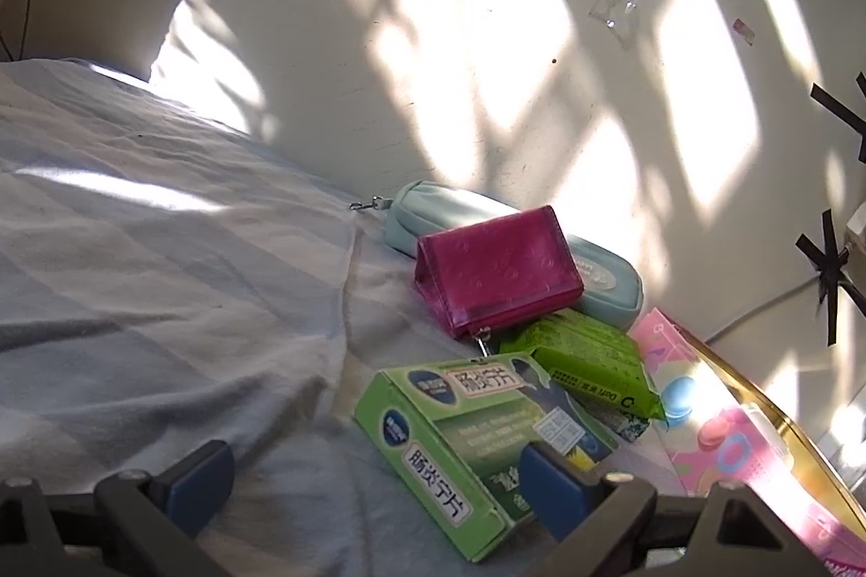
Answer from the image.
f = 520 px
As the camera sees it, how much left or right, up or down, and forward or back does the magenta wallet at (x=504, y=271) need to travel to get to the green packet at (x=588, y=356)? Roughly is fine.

2 inches right / 2 inches down / 0 inches back.

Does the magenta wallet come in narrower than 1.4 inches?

No.

